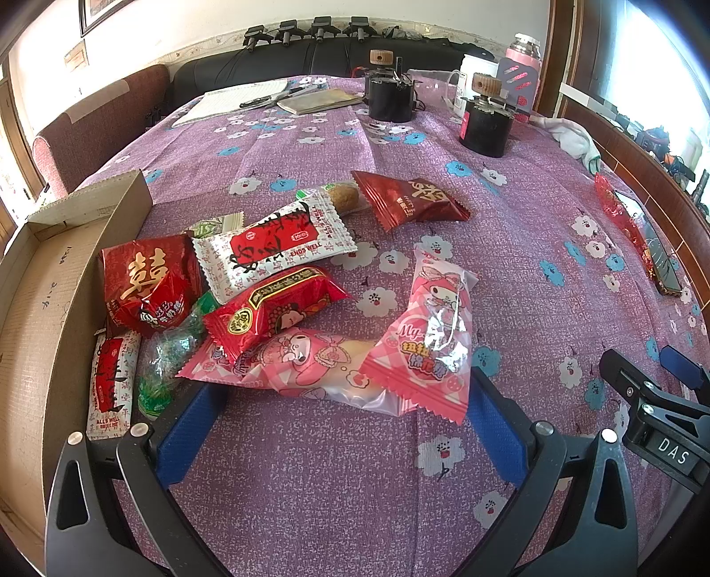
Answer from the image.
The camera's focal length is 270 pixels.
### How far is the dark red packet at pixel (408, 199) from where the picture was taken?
15.3 centimetres

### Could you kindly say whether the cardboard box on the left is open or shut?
The cardboard box is open.

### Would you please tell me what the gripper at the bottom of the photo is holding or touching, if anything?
Its jaws are spread apart on either side of a pink wrapped packet, but it is not clear whether they are touching it.

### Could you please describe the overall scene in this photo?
A table covered with a purple floral cloth holds a pile of wrapped sweets or snacks in red, white and pink packaging, next to an open cardboard box. Further back are papers, two dark cylindrical devices and a pink and grey bottle, while a phone lies on the right side. Black gripper parts with blue pads reach in from the bottom and the right edge.

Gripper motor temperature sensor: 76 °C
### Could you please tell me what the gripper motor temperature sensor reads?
It reads 76 °C.

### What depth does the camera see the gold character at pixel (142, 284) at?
11.3 centimetres

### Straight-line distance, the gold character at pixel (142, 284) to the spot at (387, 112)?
32.3 centimetres

